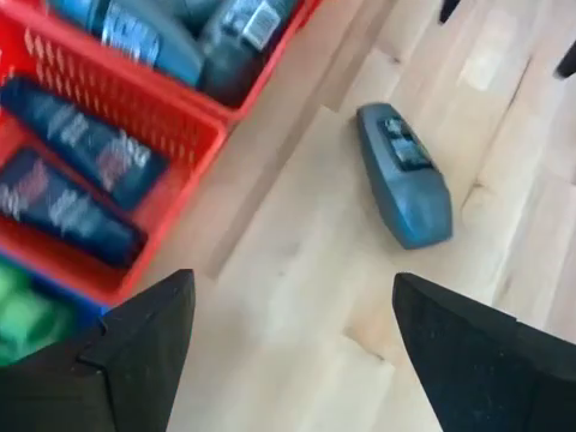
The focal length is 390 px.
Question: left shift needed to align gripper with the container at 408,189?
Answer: No

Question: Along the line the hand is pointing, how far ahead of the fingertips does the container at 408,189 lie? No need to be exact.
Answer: Roughly 14 cm

